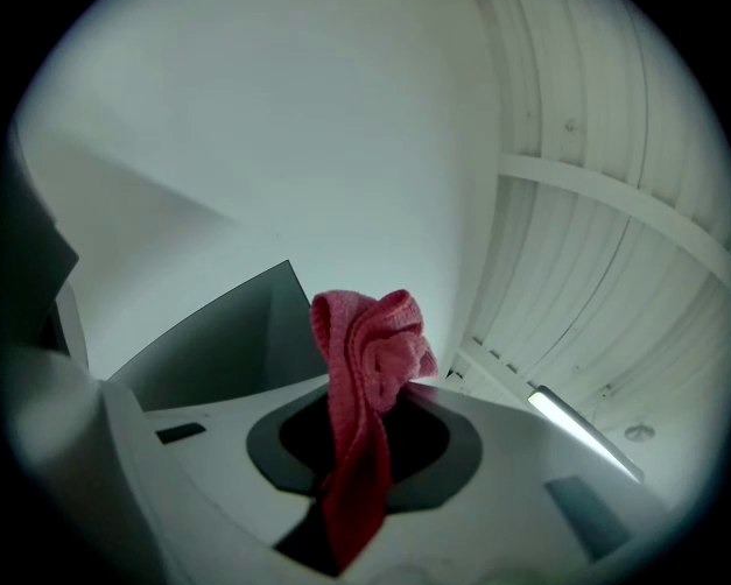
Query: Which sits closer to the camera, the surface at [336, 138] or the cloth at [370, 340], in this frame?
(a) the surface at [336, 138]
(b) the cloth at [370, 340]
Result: (b) the cloth at [370, 340]
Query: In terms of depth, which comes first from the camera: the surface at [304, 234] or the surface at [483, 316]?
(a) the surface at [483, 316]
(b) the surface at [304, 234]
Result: (b) the surface at [304, 234]
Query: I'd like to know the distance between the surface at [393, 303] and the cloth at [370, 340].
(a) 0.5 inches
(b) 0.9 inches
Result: (b) 0.9 inches
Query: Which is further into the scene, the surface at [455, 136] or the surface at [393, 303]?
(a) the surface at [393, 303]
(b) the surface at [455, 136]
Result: (b) the surface at [455, 136]
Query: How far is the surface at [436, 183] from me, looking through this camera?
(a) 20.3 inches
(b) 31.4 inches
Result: (a) 20.3 inches
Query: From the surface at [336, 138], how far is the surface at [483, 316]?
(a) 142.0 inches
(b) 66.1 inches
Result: (b) 66.1 inches
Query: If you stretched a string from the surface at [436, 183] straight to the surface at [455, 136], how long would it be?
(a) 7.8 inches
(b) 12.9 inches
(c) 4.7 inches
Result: (a) 7.8 inches
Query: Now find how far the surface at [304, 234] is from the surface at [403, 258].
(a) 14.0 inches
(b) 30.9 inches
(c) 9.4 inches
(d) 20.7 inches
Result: (a) 14.0 inches
